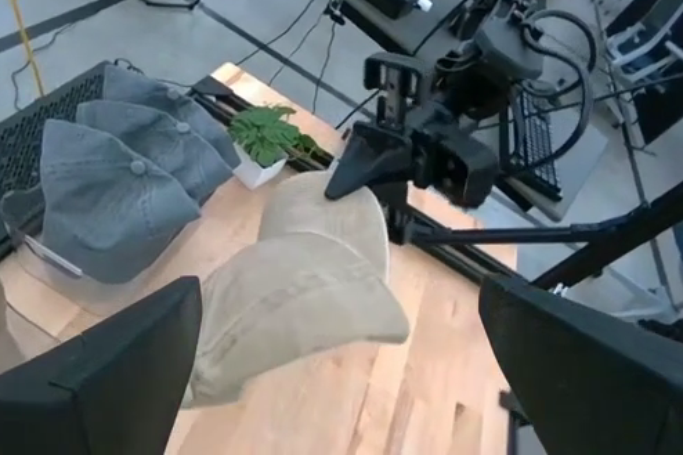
- Suppose the picture is rotated 270 degrees counterclockwise. Is the cap at pixel (x=119, y=206) then in the top or bottom half?
- top
- Does `assert z(the cap at pixel (x=119, y=206)) <= z(the tan hat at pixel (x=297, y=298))` pass, with z the distance along the camera's optical axis?
- no
- Nudging the cap at pixel (x=119, y=206) sideways with fingers on its left side in the camera's view: away from the gripper or toward the gripper?
- toward the gripper
- If they were matching objects, which would take up more pixels in this wrist-camera shot, the cap at pixel (x=119, y=206) or the tan hat?
- the tan hat
